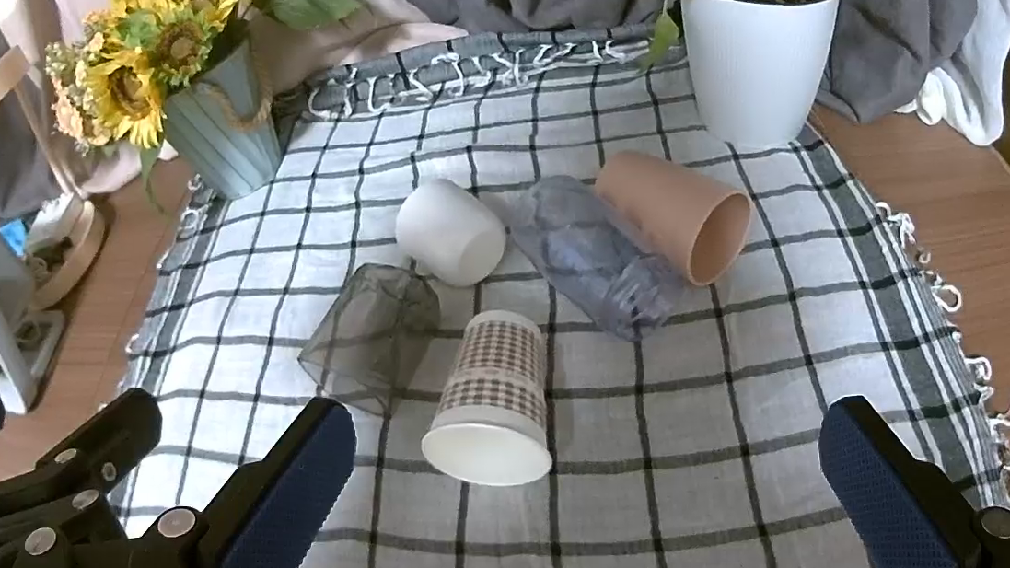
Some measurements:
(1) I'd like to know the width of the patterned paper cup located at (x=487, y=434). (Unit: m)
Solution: 0.058 metres.
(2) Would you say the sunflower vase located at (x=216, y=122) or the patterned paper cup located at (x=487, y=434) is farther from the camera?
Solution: The sunflower vase.
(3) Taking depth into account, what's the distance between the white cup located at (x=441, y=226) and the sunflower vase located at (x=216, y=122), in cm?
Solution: 29.5 centimetres.
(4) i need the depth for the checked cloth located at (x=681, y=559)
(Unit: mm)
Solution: 277 millimetres.
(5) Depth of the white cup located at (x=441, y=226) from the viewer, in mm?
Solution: 398 millimetres.
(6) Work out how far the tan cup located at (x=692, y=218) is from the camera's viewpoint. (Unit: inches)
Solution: 14.4 inches.
